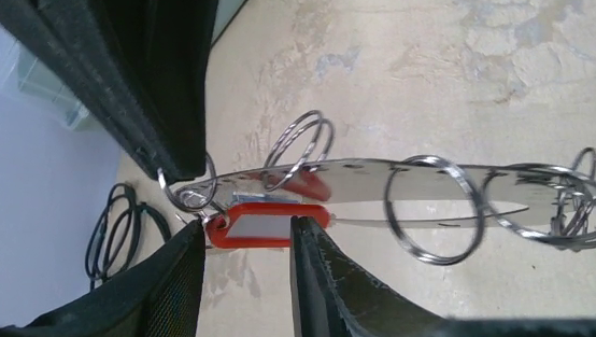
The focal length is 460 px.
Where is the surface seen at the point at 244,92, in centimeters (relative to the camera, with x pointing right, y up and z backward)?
(-6.6, 9.4, -56.4)

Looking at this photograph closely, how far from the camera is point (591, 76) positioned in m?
0.312

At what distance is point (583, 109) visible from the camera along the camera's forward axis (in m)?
0.310

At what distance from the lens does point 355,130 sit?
432 mm

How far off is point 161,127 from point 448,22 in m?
0.347

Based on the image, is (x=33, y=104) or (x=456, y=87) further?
(x=33, y=104)

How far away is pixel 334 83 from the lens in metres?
0.468

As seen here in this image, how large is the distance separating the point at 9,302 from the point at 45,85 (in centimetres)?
29.7

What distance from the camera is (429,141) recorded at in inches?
14.89

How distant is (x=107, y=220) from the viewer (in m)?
0.703

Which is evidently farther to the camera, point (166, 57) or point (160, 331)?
point (166, 57)

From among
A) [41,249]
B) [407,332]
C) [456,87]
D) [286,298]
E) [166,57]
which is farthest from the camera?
[41,249]

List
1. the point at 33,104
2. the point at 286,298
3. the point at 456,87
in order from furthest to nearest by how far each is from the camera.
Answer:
the point at 33,104
the point at 286,298
the point at 456,87

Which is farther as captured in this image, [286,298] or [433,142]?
[286,298]

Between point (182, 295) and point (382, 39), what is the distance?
0.387m

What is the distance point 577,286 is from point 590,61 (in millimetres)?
149

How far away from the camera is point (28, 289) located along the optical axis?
632 millimetres

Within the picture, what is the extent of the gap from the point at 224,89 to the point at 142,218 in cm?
21.1

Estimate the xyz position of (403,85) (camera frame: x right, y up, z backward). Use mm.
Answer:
(93, 73, -410)

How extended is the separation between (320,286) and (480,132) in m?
0.295

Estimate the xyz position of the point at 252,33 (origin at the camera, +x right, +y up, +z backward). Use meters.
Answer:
(-0.060, 0.174, -0.590)

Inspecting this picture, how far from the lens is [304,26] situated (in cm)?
52.4

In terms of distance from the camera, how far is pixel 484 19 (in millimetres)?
375
